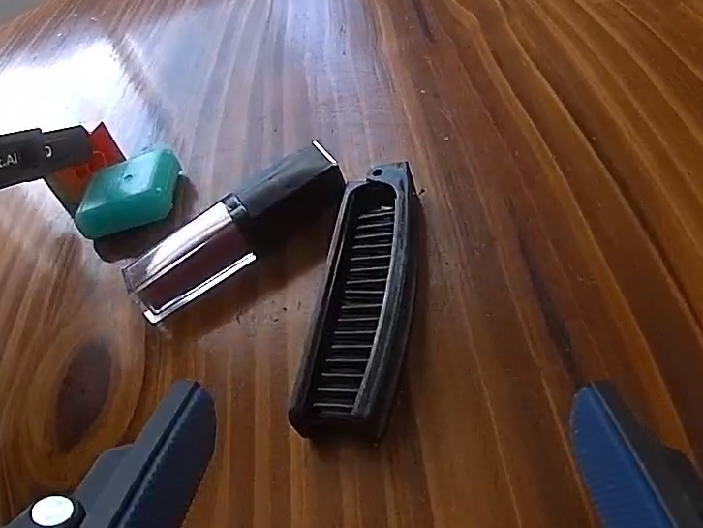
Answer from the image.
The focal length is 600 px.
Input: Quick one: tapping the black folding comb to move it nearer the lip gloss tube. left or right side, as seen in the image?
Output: Right
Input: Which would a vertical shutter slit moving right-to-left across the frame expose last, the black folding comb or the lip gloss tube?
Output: The lip gloss tube
